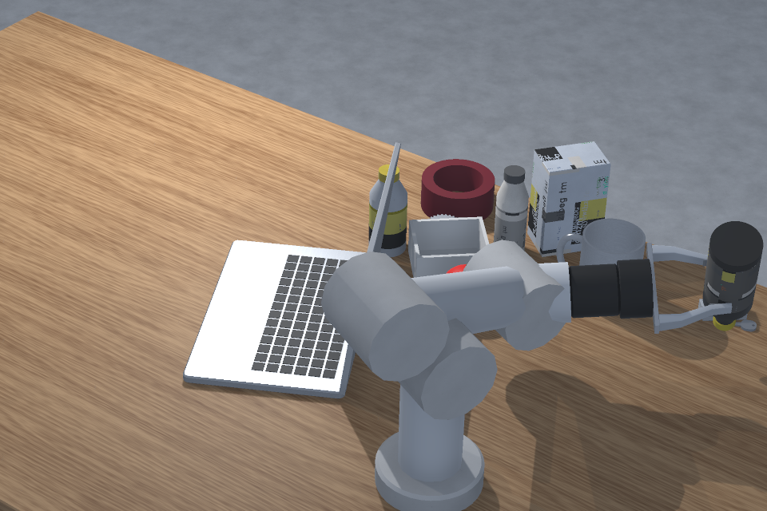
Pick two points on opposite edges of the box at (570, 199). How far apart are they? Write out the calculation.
Actual size ≈ 10.8 cm
Edge pixels: (531, 196), (606, 202)
Size in pixels = sqrt((606 - 531)^2 + (202 - 196)^2) = 75 px
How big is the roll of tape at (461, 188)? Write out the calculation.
Actual size ≈ 10.9 cm
Edge pixels: (421, 187), (494, 190)
Size in pixels = sqrt((494 - 421)^2 + (190 - 187)^2) = 73 px
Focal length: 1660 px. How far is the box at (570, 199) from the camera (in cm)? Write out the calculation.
Depth = focal length * actual size / size in pixels = 1660 * 10.8 / 75 = 239.0 cm
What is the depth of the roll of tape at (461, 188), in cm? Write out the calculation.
Depth = focal length * actual size / size in pixels = 1660 * 10.9 / 73 = 247.9 cm
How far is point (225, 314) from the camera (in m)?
2.277
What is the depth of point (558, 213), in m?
2.383
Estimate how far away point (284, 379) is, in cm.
216.8
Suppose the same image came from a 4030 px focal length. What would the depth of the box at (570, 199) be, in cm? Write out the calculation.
Depth = focal length * actual size / size in pixels = 4030 * 10.8 / 75 = 580.3 cm
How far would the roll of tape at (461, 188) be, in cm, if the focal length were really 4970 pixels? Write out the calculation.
Depth = focal length * actual size / size in pixels = 4970 * 10.9 / 73 = 742.1 cm
